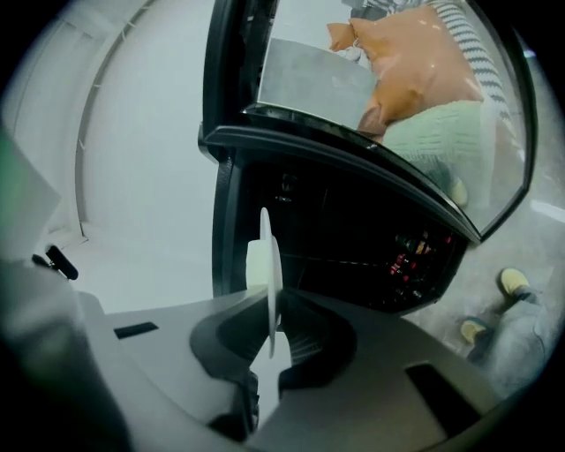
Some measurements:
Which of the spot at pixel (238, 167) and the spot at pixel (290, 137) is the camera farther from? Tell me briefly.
The spot at pixel (238, 167) sits farther back.
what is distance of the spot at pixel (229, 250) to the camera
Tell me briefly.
19.3cm or so.
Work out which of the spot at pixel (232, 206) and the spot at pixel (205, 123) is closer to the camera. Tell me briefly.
The spot at pixel (205, 123), it seems.
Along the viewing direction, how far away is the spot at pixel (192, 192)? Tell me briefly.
Around 61.6cm.
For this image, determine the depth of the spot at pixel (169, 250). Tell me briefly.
Close to 69.0cm.
